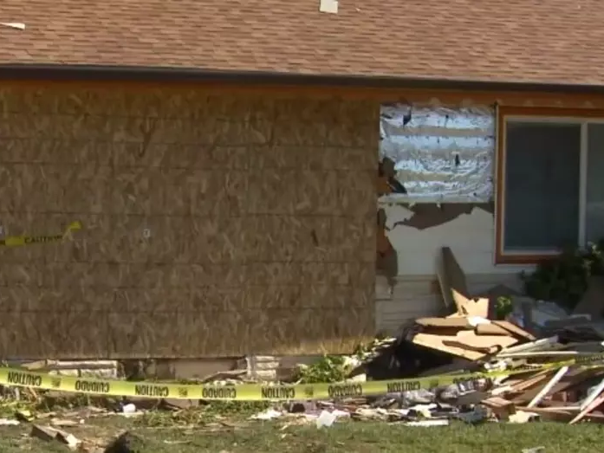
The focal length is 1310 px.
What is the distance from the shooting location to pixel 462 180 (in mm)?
12899

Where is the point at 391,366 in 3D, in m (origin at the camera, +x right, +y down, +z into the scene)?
(0.83, 1.31, 12.25)

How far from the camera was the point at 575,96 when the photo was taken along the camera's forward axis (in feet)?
42.4

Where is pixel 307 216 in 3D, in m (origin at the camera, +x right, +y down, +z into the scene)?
(0.05, -0.10, 12.22)

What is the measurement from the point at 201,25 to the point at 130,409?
12.4ft

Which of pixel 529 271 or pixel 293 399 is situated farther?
pixel 529 271

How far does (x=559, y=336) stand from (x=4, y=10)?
5.93m

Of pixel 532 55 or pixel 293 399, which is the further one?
pixel 532 55

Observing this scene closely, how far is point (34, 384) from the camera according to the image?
910 cm

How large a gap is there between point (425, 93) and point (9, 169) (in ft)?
12.9

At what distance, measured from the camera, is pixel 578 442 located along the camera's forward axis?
396 inches

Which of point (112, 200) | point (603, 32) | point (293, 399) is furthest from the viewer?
point (603, 32)

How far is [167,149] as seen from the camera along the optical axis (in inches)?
466

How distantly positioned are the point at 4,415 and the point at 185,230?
2.29 m

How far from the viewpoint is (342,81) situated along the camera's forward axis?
467 inches

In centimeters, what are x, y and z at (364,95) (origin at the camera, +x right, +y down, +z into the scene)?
(58, -122, 1223)

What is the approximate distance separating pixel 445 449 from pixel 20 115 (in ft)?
15.5

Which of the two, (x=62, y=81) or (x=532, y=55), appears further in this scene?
(x=532, y=55)

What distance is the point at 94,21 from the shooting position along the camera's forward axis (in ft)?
40.2

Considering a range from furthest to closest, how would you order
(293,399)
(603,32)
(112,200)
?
(603,32) > (112,200) > (293,399)

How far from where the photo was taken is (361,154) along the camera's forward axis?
1240cm

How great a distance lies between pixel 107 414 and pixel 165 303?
1.19 metres

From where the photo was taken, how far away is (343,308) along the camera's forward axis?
40.5 feet
